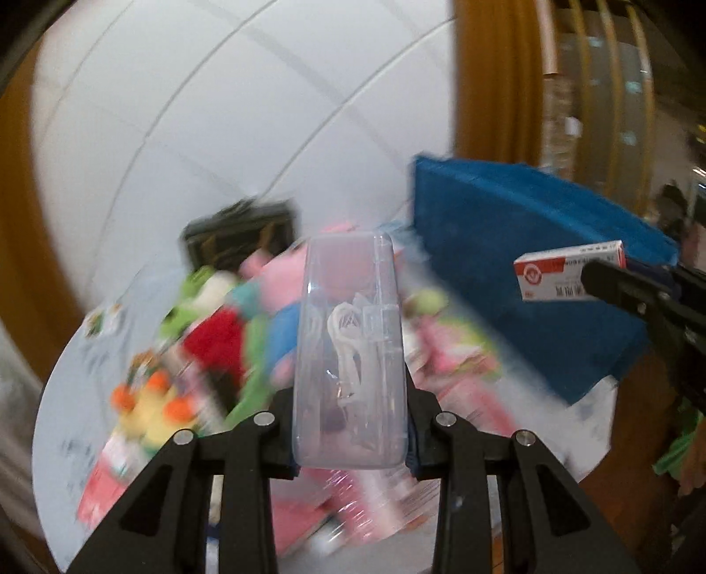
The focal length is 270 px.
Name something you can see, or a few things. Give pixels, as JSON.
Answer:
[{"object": "clear plastic case", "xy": [351, 345]}, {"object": "round white table", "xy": [71, 398]}]

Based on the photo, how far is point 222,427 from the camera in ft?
0.831

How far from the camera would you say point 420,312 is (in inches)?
19.11

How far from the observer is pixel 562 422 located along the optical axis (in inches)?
12.70

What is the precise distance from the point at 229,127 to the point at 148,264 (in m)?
0.461

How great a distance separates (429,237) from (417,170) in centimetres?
15.1

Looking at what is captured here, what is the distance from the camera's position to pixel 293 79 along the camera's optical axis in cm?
54.1

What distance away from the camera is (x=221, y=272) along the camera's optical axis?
22.26 inches

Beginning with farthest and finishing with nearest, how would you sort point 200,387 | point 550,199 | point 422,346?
1. point 550,199
2. point 422,346
3. point 200,387

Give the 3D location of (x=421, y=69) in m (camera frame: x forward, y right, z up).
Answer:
(0.632, 0.226, 0.750)

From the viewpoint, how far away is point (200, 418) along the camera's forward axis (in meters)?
0.259

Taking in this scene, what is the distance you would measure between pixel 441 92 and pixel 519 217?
2.326 feet

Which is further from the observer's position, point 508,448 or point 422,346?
point 422,346

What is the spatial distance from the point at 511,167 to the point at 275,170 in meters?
0.672

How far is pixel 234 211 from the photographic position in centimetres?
57.8

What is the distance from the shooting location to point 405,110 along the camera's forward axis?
70.9cm

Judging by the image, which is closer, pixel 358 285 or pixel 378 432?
pixel 378 432

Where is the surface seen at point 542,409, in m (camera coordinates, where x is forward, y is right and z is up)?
(0.352, 0.326, -0.189)
